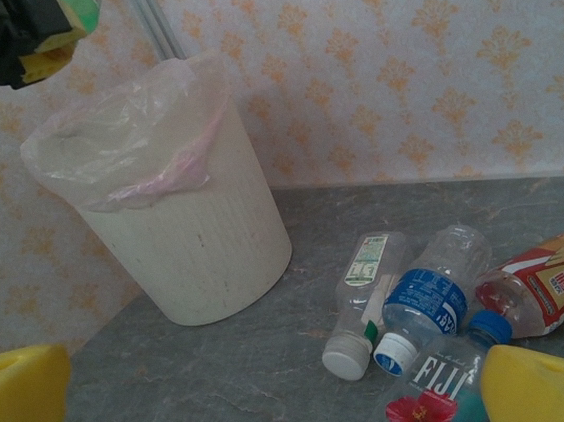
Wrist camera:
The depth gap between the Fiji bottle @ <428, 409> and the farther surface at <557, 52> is 20 cm.
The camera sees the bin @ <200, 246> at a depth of 48 cm.
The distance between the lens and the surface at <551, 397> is 7 cm.
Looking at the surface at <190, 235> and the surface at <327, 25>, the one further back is the surface at <327, 25>.
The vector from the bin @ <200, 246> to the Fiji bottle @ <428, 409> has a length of 30 cm.
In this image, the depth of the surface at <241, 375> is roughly 44 cm.
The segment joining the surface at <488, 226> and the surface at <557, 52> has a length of 22 cm.
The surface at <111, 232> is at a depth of 48 cm.
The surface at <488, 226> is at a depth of 48 cm.
